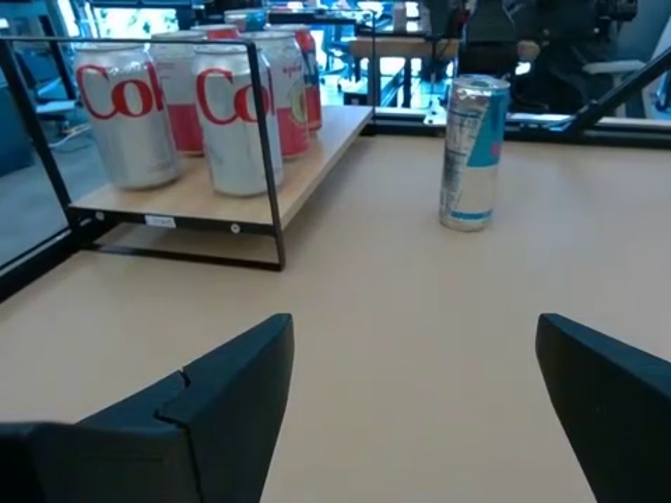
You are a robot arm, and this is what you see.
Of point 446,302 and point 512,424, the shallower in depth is point 512,424.
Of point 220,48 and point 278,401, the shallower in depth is point 278,401.
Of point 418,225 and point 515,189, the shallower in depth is point 418,225.
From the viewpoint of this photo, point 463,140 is forty centimetres away.
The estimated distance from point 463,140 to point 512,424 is twenty-five centimetres.
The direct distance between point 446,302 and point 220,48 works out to twenty-seven centimetres.
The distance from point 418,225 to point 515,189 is sixteen centimetres.
